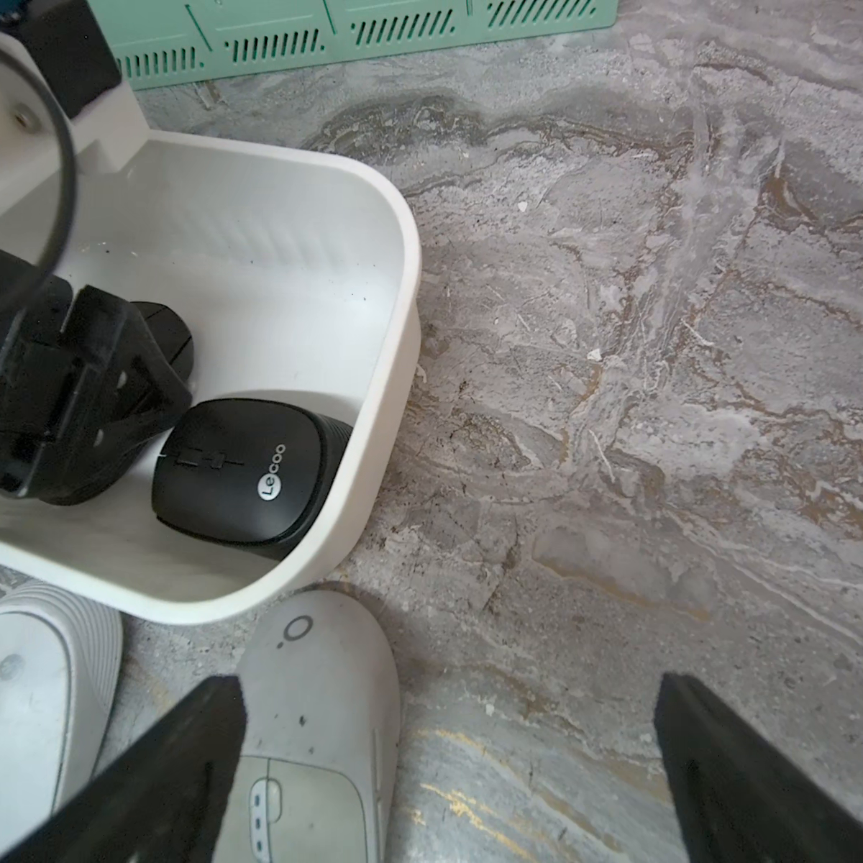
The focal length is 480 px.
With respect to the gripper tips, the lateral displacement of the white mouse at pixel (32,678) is 159 mm left.
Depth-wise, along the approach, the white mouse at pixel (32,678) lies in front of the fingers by 58 mm.
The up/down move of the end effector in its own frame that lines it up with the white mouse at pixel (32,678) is 72 mm down.
